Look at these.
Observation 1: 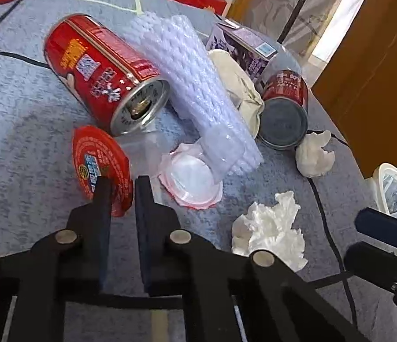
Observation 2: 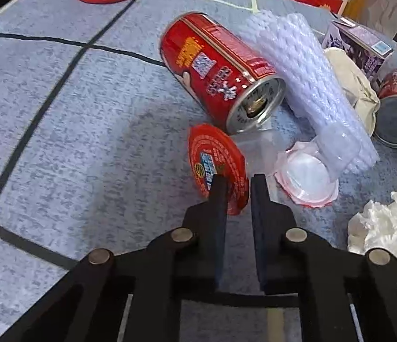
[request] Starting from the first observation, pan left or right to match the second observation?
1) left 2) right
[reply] 1)
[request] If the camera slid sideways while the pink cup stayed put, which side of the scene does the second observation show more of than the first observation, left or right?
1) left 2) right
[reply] 1)
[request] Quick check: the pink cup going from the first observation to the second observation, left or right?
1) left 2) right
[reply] 2)
